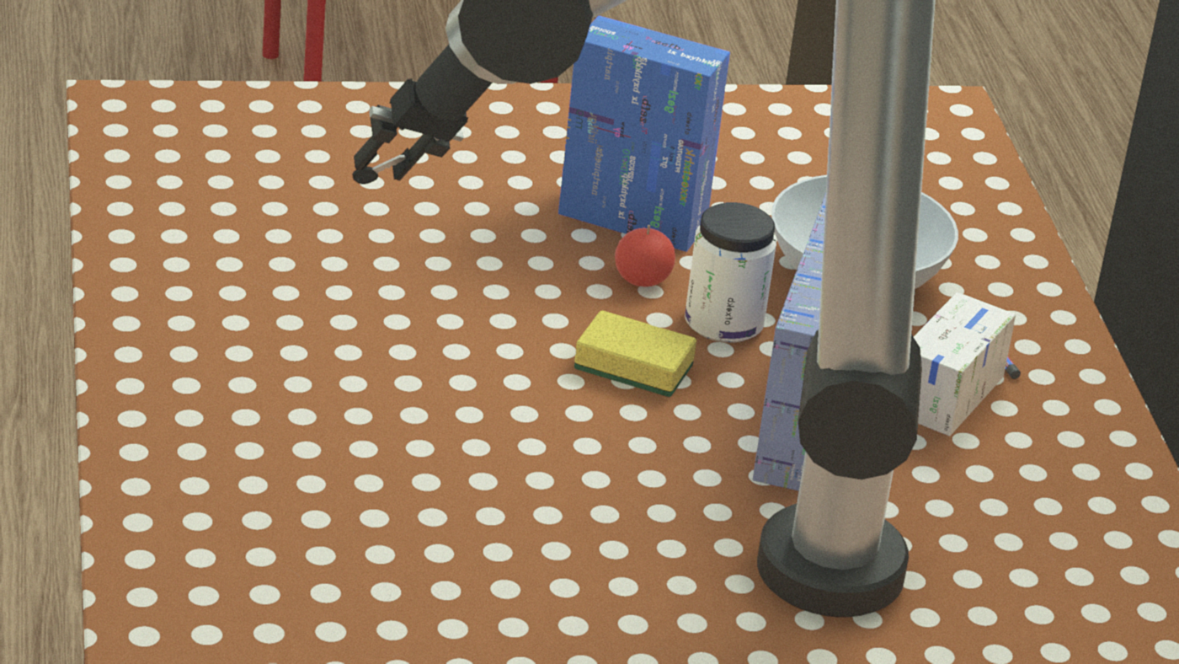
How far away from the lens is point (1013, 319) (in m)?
3.095

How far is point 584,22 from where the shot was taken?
245.1 centimetres

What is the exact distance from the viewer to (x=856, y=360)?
267.3 centimetres

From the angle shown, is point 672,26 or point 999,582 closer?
point 999,582

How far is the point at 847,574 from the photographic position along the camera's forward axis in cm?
279.0

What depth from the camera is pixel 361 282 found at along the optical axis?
3.172 meters

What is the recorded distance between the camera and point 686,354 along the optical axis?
3065 millimetres

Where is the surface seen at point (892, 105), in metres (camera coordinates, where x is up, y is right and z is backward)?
(0.182, 0.244, -2.538)

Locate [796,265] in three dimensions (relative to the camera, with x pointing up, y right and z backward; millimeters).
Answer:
(68, 210, -3202)

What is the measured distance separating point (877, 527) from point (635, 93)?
2.051 feet

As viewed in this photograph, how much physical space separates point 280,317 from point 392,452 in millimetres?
243

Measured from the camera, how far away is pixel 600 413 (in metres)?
3.021

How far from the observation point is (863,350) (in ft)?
8.747

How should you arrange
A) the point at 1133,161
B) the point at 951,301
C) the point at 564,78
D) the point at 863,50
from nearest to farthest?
the point at 863,50 → the point at 951,301 → the point at 1133,161 → the point at 564,78

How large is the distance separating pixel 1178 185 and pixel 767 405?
0.866 metres

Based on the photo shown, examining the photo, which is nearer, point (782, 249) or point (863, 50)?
point (863, 50)

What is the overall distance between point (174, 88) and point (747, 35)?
2.181 m

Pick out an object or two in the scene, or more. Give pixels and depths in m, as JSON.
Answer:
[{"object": "key", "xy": [372, 173], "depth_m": 2.679}, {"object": "sponge", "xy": [635, 353], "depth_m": 3.054}]
